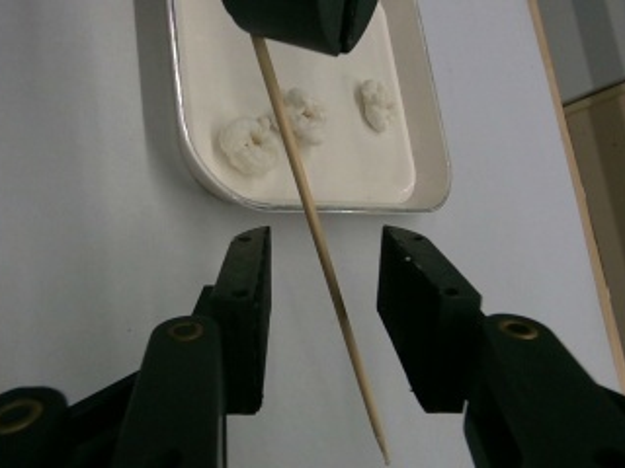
Looking at this photo, what's the depth of pixel (22, 289)? I need it in cm. Answer: roughly 10.9 centimetres
Looking at this photo, what's the depth of pixel (4, 301)? I need it in cm. Answer: roughly 10.5 centimetres
Looking at this photo, what's the depth of pixel (491, 195)? I need it in cm. Answer: roughly 29.1 centimetres
Looking at this photo, what's the depth of pixel (493, 287)? I need it in cm. Answer: roughly 26.8 centimetres
Looking at this photo, what's the depth of pixel (374, 133)? I need it in cm. Answer: roughly 21.8 centimetres
